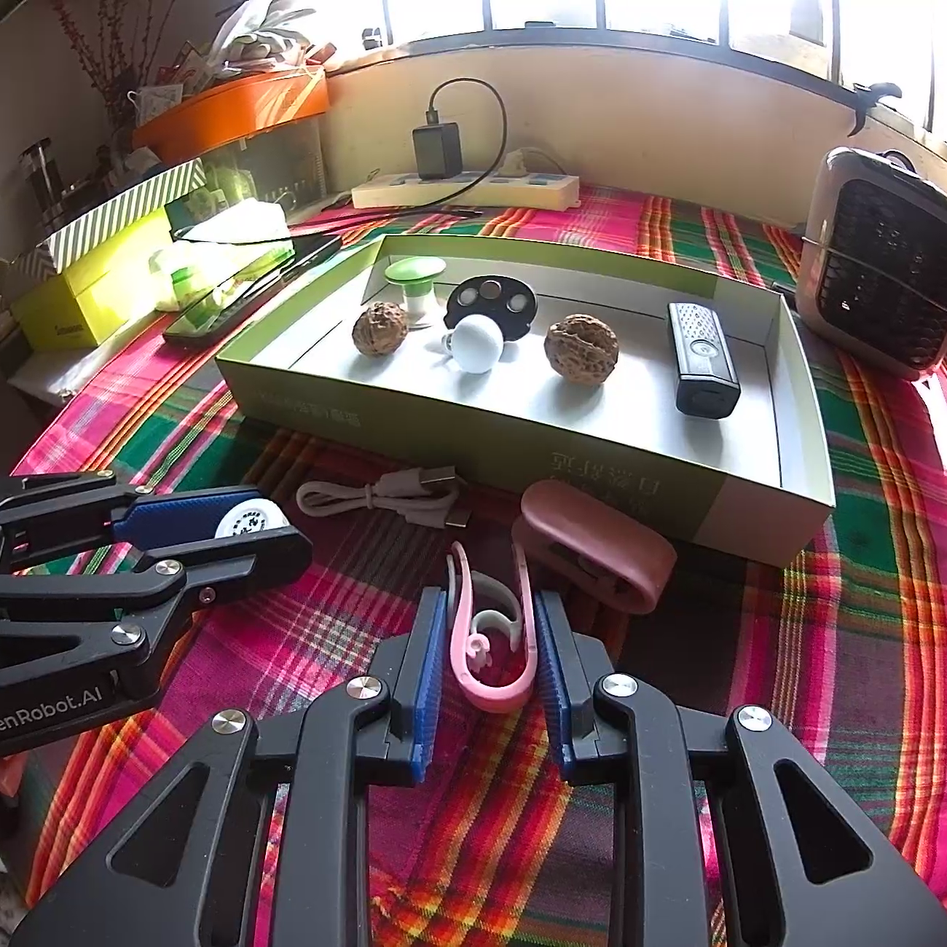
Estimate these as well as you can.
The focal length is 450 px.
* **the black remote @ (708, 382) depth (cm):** 16
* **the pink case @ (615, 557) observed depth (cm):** 11
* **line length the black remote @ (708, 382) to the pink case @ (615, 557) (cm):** 9
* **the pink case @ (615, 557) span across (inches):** 1
